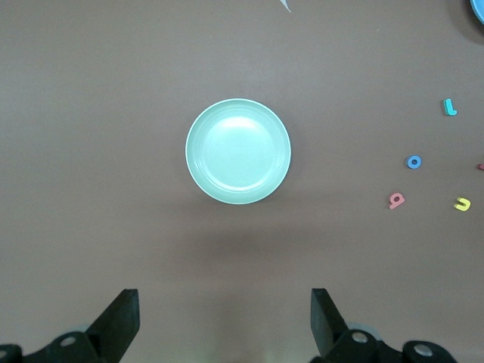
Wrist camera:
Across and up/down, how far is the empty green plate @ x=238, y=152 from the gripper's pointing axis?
left: 0.2 cm, up: 8.9 cm
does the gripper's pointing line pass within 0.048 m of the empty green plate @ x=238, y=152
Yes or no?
no
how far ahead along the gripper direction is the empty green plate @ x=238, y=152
41.1 cm
